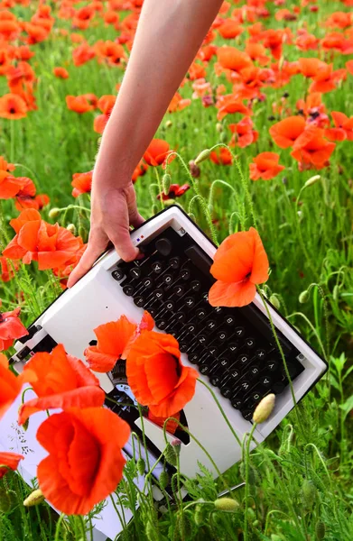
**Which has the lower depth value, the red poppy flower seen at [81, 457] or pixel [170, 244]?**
the red poppy flower seen at [81, 457]

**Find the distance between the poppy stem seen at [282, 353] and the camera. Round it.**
94 cm

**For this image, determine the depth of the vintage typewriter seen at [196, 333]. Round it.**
106 cm

